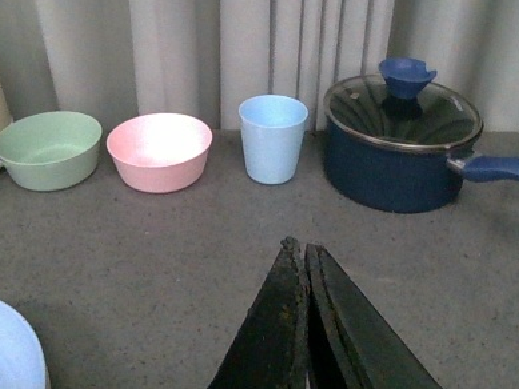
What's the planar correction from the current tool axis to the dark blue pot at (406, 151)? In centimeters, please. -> right: 14.5 centimetres and down: 19.4 centimetres
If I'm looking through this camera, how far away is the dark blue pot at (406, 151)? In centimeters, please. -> approx. 51.2 centimetres
